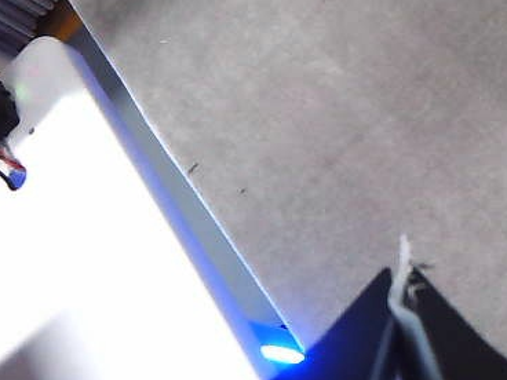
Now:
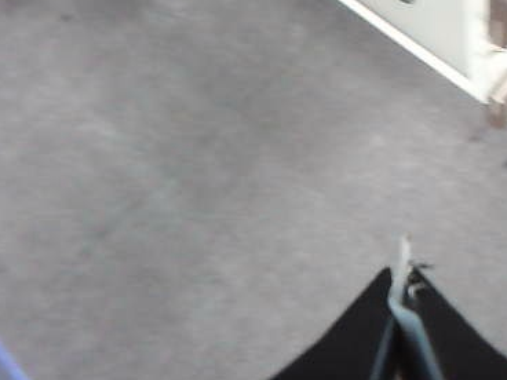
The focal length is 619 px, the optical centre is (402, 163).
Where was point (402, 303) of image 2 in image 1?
on the gripper
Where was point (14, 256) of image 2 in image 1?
[254, 180]
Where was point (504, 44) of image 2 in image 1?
out of view
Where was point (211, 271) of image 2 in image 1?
[426, 206]
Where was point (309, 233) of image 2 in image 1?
out of view
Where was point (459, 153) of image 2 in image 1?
out of view
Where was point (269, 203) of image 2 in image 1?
[483, 142]
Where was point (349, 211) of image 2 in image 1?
out of view
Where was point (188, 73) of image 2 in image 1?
[406, 12]
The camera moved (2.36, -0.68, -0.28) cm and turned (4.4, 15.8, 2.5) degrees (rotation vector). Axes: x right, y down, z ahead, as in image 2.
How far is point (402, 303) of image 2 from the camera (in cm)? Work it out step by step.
Match in image 1: it moves with the camera, so can't triangulate
Estimated depth ~ 11.1 cm
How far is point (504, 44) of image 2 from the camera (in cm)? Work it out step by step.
Match in image 1: out of view, so can't triangulate
Estimated depth ~ 20.6 cm
